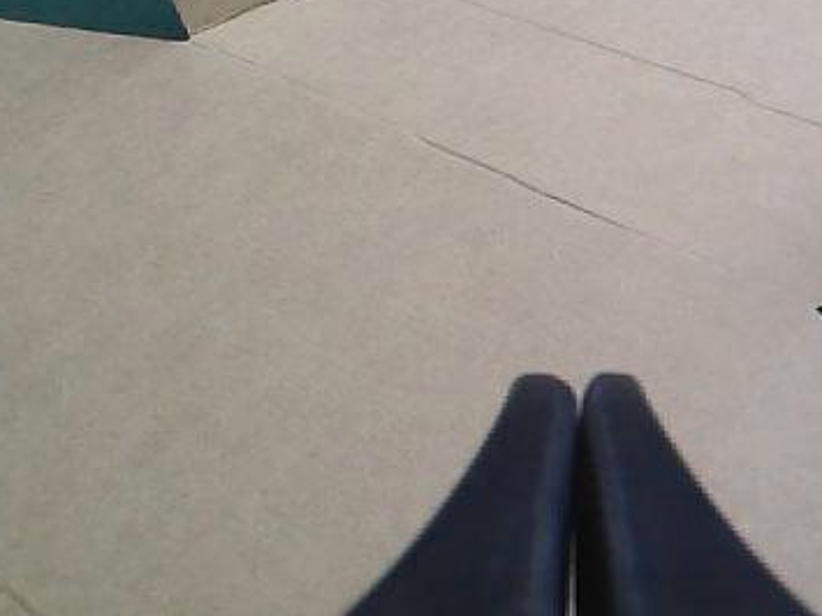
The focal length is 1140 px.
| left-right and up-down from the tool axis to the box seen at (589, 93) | right: 1 cm and down: 6 cm |
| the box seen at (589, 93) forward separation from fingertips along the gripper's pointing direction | 32 cm |
